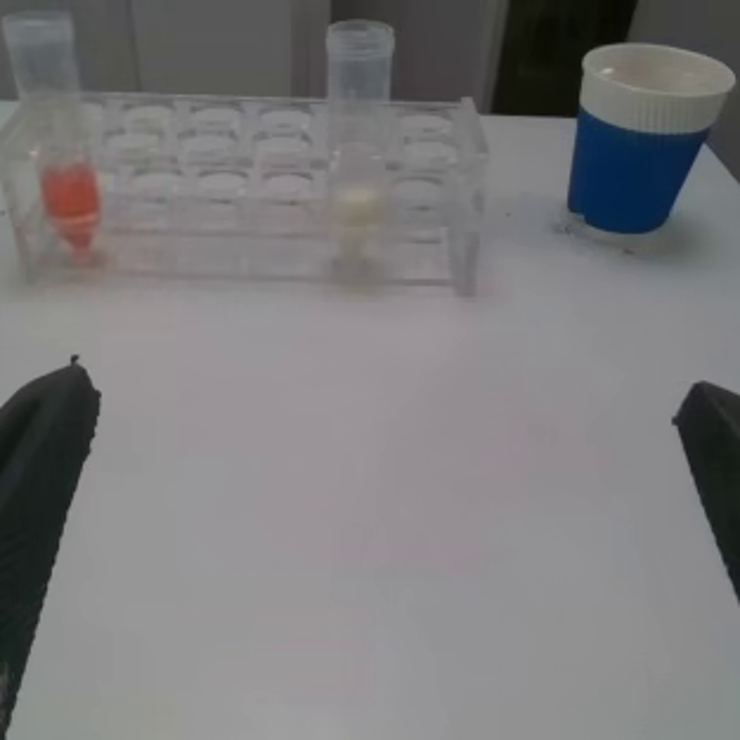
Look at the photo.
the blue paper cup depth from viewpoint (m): 0.384
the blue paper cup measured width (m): 0.062
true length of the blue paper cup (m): 0.104
